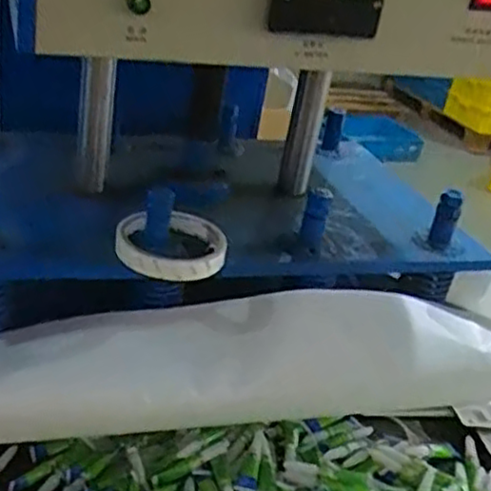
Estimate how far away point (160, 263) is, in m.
0.56
